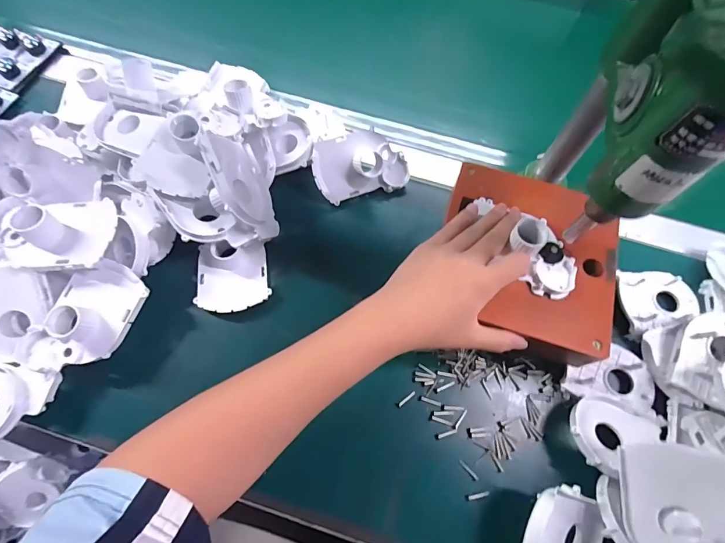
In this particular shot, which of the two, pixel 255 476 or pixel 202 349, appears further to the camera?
pixel 202 349

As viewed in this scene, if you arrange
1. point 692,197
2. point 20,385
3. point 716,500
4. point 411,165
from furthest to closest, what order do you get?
point 692,197, point 411,165, point 20,385, point 716,500

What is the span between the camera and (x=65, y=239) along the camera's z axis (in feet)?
1.117

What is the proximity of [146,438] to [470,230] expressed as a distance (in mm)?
283

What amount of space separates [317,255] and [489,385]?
0.700 ft

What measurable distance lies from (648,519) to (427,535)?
162 mm

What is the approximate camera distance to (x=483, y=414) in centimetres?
34.6

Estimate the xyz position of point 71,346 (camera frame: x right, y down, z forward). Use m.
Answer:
(-0.243, 0.062, 0.332)

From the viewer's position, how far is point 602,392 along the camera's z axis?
0.344 meters

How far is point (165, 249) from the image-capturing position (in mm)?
386

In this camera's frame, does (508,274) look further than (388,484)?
No

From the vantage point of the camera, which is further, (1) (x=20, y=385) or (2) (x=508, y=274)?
(1) (x=20, y=385)

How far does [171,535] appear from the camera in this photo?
0.225 m

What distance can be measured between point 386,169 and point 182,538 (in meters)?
0.354

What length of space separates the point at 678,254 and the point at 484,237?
28.7 centimetres

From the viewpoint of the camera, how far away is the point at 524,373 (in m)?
0.359

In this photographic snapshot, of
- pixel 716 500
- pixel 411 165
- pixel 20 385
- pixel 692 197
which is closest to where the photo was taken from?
pixel 716 500

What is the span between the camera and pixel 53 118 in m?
0.424

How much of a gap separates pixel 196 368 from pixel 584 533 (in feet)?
1.153

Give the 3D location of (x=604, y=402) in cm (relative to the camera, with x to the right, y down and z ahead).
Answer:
(21.2, 11.4, 33.4)

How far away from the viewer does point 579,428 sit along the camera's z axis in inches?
12.24

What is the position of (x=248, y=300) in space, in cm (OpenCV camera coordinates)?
(-10.8, 2.7, 37.0)

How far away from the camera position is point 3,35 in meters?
0.472
